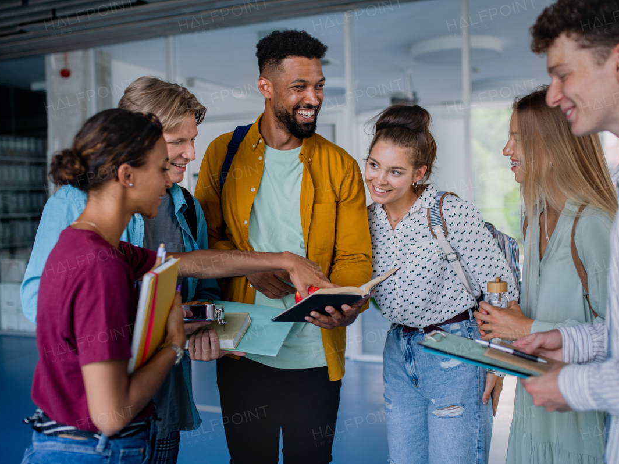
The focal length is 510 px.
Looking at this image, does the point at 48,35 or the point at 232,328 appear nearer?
the point at 232,328

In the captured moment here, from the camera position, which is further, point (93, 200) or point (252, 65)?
point (252, 65)

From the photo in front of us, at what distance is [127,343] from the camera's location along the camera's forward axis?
1.07m

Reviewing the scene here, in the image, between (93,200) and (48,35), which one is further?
(48,35)

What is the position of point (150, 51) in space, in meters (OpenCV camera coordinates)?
(-1.99, -2.26, 6.35)

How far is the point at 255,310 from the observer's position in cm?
179

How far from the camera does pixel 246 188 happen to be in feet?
6.71

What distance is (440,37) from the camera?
6.00m

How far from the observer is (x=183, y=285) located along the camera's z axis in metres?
1.84

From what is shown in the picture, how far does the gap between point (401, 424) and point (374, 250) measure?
671mm

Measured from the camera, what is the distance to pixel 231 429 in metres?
2.03

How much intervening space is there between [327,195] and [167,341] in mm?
971

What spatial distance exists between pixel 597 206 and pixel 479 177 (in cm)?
538

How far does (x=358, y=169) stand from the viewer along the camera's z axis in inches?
83.9

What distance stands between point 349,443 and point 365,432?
21 cm

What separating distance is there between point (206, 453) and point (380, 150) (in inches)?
89.5

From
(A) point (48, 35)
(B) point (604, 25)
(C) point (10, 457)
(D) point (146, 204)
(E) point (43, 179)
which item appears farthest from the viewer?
(E) point (43, 179)

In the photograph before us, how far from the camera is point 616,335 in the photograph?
3.42 feet

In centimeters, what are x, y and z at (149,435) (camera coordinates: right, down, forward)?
(-39, 50, 124)

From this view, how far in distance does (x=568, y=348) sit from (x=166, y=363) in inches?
41.6

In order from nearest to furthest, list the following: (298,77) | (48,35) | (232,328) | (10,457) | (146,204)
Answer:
(146,204) < (232,328) < (298,77) < (10,457) < (48,35)

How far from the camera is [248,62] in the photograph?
6967 millimetres

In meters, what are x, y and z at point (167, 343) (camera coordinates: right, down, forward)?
(-0.35, 0.28, 1.27)
